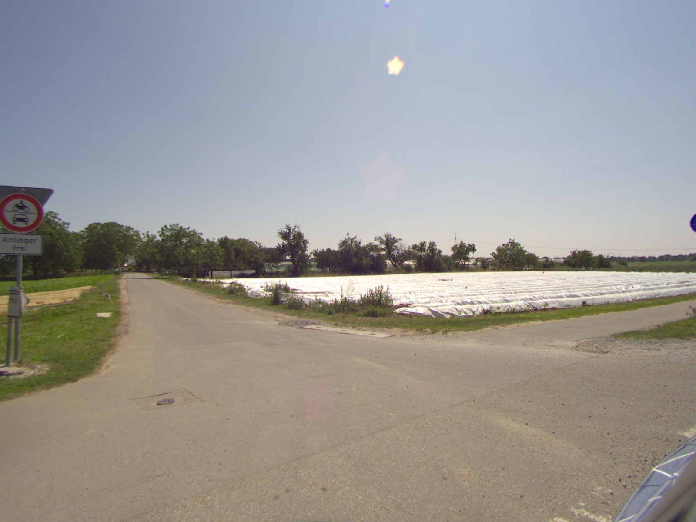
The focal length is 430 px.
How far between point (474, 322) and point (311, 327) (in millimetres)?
4568

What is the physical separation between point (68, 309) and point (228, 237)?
189ft

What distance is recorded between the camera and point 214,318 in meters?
13.2

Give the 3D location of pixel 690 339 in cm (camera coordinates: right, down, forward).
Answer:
(672, 148, 901)

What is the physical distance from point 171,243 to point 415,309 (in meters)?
58.4

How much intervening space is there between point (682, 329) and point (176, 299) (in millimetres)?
19353

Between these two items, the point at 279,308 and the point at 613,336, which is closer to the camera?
the point at 613,336

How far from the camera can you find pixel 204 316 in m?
13.7

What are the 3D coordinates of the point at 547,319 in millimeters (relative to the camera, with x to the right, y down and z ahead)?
(5981, 1703, 13461)

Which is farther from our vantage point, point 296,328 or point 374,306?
point 374,306

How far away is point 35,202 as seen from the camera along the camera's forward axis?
252 inches

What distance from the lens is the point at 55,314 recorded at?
46.1 ft

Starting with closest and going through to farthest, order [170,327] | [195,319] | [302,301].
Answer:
[170,327] < [195,319] < [302,301]

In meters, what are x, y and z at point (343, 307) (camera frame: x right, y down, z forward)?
(-0.18, 1.64, 15.75)

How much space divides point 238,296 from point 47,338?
14100 mm

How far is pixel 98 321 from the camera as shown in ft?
39.6

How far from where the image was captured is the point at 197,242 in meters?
67.7

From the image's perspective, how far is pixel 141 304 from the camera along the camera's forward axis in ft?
60.2

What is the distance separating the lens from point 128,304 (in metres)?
18.1

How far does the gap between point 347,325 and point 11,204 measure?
7.98 m

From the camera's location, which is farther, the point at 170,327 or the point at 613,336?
the point at 170,327

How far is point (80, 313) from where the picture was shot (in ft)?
47.1

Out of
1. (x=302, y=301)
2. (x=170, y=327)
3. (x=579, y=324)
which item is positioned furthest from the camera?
(x=302, y=301)
